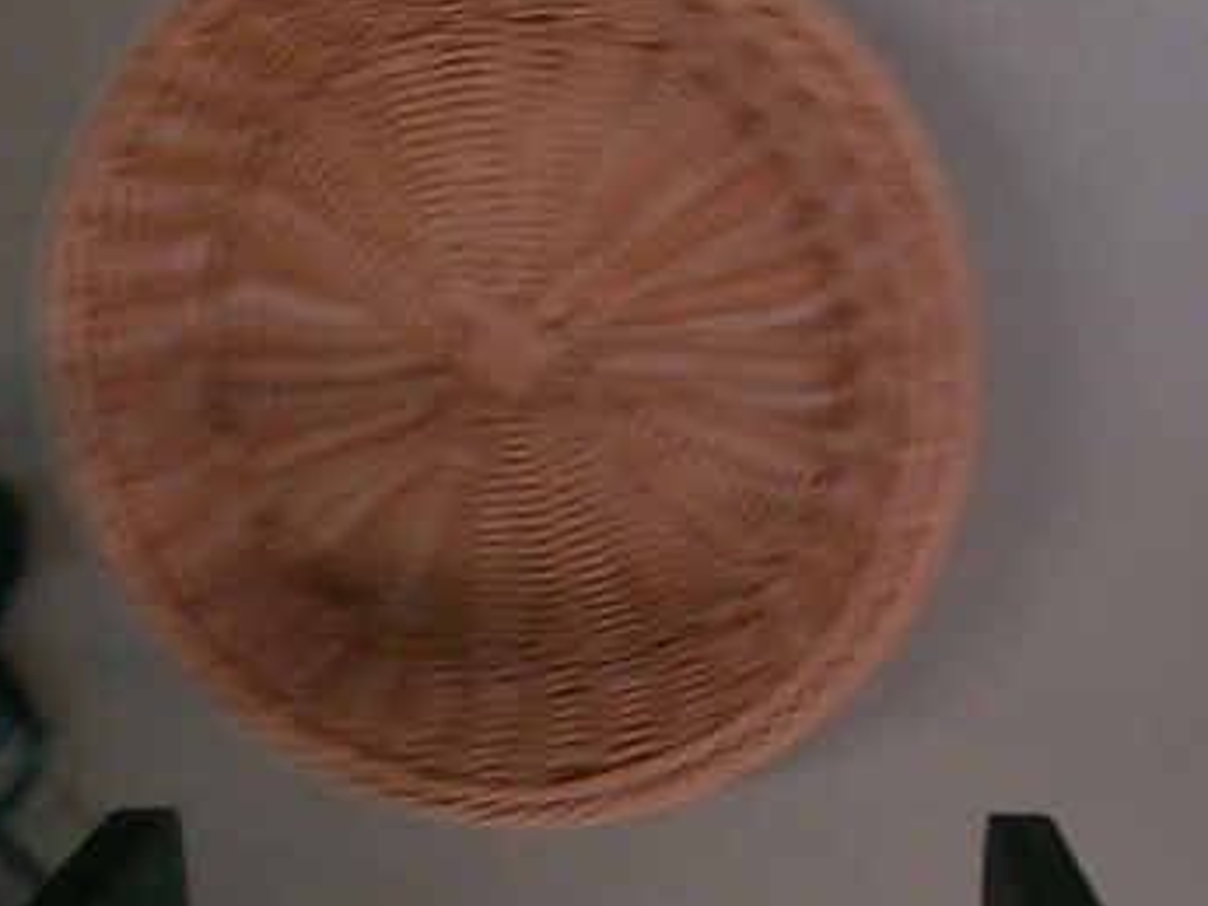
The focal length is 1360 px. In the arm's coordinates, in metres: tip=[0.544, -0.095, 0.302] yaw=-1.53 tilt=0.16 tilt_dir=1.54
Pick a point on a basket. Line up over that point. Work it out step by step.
Basket: pixel (512, 295)
Where the gripper would land: (789, 425)
Gap right in the image ≈ -0.090 m
Gap up in the image ≈ 0.042 m
Image right, in the arm's axes = (cos(yaw), sin(yaw)) = (cos(-1.53), sin(-1.53)) = (0.041, -0.999)
Image up, in the arm's axes = (-sin(yaw), cos(yaw)) = (0.999, 0.041)
Move = gap right * image right + gap up * image up = -0.090 * (0.041, -0.999) + 0.042 * (0.999, 0.041) = (0.038, 0.092) m
Target = tip + move = (0.544, -0.095) + (0.038, 0.092) = (0.582, -0.003) m
Distance to move = sqrt(0.038^2 + 0.092^2) = 0.100 m
Already lined up (within 0.02 m)? 0.100 >= 0.02, so no
